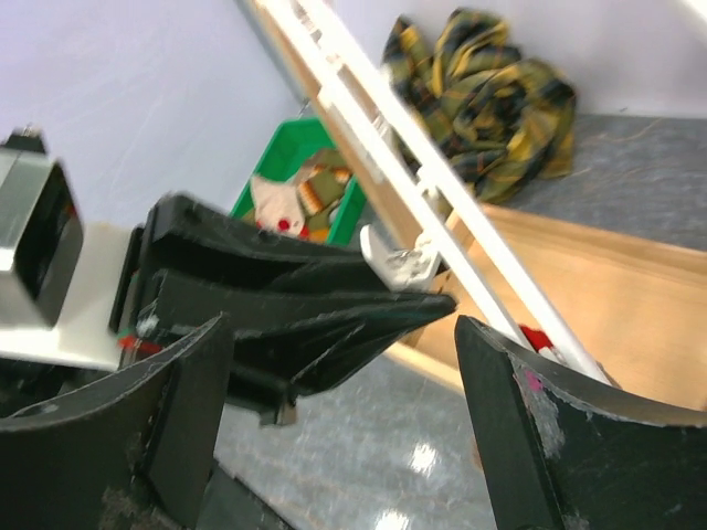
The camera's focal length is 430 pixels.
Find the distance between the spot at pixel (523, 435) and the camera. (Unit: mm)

Maybe 93 mm.

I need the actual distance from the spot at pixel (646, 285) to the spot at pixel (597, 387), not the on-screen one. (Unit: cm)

About 49.1 cm apart.

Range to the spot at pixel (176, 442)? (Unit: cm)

The depth is 9.8 cm.

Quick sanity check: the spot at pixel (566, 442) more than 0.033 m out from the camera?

yes

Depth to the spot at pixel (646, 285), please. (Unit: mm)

About 485 mm from the camera.

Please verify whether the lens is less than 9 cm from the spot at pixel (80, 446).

yes

